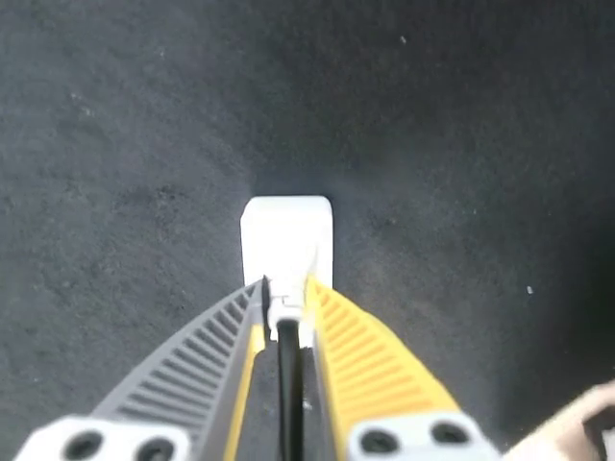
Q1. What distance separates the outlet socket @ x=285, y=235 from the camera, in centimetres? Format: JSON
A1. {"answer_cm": 12.9}

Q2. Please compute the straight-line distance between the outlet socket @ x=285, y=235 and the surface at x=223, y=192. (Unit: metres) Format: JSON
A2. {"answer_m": 0.024}

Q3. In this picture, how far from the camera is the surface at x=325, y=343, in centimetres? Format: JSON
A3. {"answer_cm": 10.4}

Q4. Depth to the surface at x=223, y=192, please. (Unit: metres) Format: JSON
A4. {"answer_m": 0.134}

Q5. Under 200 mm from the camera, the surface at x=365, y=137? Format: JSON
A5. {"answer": true}

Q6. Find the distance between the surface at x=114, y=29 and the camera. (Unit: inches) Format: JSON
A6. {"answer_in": 4.5}

